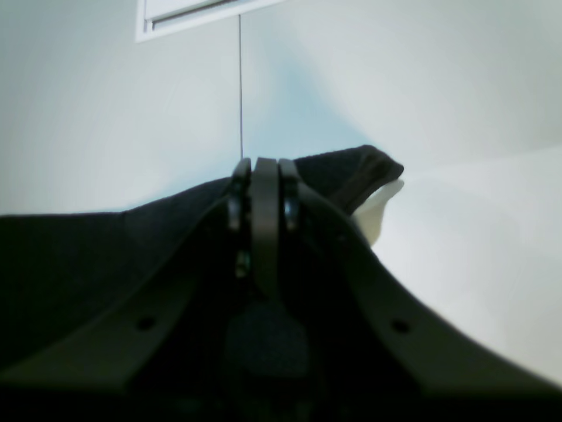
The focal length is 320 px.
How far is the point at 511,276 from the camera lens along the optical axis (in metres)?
0.21

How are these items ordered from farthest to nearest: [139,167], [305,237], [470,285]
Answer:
[139,167]
[470,285]
[305,237]

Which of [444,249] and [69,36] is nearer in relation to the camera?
[444,249]

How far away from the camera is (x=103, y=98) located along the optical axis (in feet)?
1.13

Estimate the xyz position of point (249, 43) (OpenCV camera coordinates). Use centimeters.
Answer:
(-3.1, -16.1, 30.8)

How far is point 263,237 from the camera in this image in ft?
0.31

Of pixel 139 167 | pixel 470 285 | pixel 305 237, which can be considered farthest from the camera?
pixel 139 167

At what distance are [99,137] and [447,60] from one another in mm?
333

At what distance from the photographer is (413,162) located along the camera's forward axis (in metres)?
0.24

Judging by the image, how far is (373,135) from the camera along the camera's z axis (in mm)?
254

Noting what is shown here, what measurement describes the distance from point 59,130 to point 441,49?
38.9cm

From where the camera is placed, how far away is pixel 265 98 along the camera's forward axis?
0.29 metres

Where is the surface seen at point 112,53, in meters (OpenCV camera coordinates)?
(-0.190, -0.178, 0.356)

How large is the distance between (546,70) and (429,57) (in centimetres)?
7.9

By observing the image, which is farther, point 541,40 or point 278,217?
point 541,40

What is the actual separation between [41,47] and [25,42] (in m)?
0.04

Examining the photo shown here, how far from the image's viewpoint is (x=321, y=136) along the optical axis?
26.6 cm

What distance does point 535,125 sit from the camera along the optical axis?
0.740 ft

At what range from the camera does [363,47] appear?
275 millimetres

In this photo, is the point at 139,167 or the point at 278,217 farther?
the point at 139,167

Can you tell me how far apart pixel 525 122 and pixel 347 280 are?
9.28 inches

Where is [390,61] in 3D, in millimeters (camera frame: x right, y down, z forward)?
(89, -123, 266)

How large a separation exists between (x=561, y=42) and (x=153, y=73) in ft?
1.15
